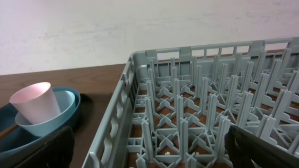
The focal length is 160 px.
Q: How far into the scene is the dishwasher rack at (138,60), counting from the camera? No need to be exact. Reply in plain English.
A: The dishwasher rack at (138,60) sits about 44 centimeters away.
Q: How far away does the spot at (110,127) sit from the point where this was shot? No need to be exact. Reply in plain English.
A: It's roughly 24 centimeters from the lens.
Q: i need the depth for the spot at (150,139)
No need to be exact. Reply in plain English.
A: Approximately 23 centimeters.
